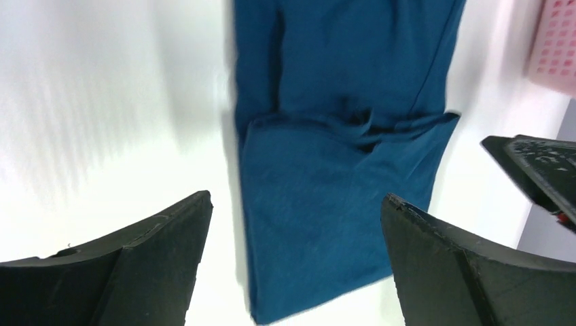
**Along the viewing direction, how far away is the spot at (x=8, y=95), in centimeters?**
I'd estimate 15 centimeters.

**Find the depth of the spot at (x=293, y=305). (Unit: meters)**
It's roughly 0.28 meters from the lens.

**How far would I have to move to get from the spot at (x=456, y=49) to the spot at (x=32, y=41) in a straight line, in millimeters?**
Close to 343 millimeters.

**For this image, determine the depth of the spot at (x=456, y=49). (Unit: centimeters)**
About 30 centimeters from the camera.

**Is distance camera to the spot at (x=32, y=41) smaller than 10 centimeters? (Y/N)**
N.

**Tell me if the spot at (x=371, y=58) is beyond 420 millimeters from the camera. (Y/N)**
N.

